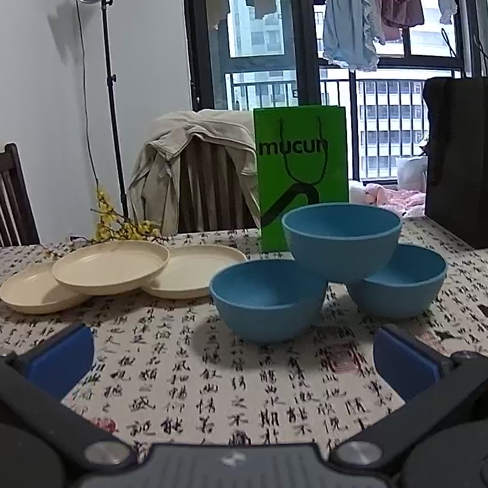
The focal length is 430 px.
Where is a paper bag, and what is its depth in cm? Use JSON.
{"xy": [301, 167], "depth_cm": 80.8}
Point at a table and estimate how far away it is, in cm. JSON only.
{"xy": [211, 387], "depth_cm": 47.0}
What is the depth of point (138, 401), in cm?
44.9
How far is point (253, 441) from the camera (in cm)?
38.0
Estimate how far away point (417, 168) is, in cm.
400.3
